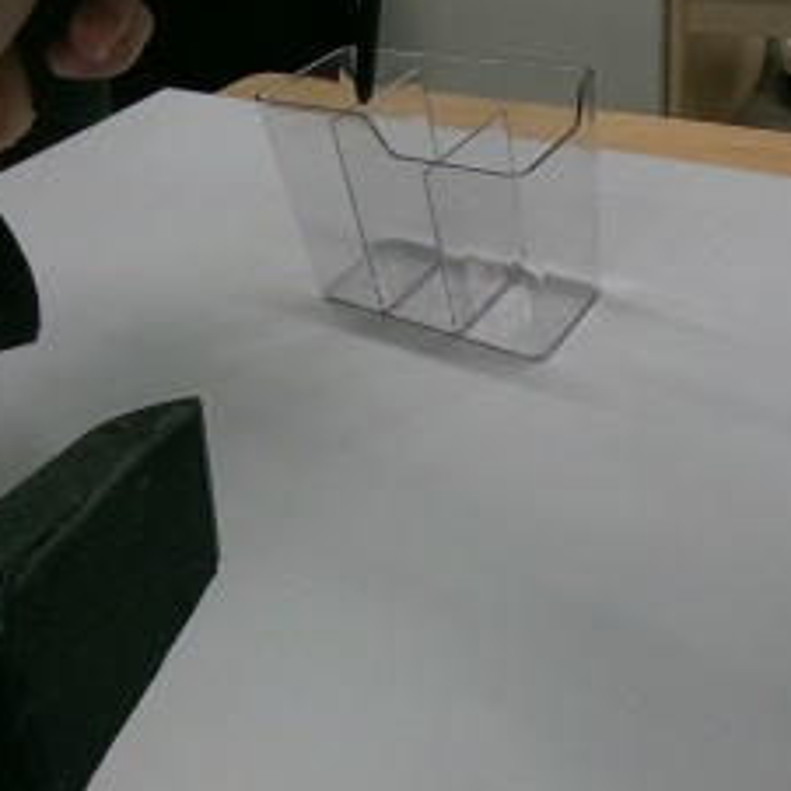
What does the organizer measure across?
13.1 centimeters
